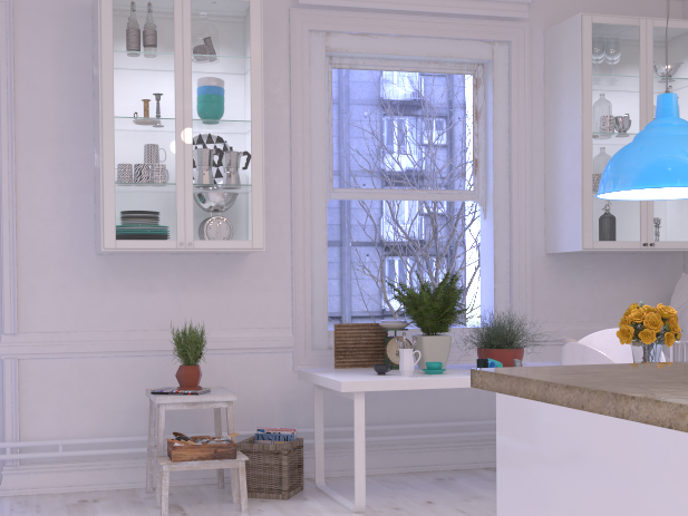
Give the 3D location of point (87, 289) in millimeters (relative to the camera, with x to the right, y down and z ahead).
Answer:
(-1345, 163, 5108)

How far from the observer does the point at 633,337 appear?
4.03 meters

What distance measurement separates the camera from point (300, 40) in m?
5.51

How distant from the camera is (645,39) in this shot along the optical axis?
5.74 meters

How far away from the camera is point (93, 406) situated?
16.7 feet

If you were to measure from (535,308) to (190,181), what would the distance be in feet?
7.39

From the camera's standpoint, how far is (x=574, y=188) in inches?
223

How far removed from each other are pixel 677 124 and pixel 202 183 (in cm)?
220

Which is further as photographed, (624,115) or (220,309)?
(624,115)

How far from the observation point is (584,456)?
74.9 inches

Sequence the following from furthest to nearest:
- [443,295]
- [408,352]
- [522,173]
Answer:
[522,173] → [443,295] → [408,352]

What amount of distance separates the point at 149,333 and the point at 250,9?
175cm

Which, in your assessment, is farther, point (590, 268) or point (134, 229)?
point (590, 268)

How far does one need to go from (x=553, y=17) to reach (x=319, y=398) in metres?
2.69

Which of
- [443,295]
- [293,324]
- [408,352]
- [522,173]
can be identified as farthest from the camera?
[522,173]

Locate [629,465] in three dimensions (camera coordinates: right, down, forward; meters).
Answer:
(0.50, 0.37, 1.77)

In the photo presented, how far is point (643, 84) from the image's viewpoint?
573cm

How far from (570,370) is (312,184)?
339 cm

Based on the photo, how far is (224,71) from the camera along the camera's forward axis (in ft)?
16.3

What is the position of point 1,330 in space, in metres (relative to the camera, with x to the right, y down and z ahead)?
(-1.77, 0.37, 5.01)

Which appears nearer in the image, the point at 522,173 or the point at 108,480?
the point at 108,480

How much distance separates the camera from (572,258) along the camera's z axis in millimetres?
6005

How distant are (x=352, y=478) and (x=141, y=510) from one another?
129 cm
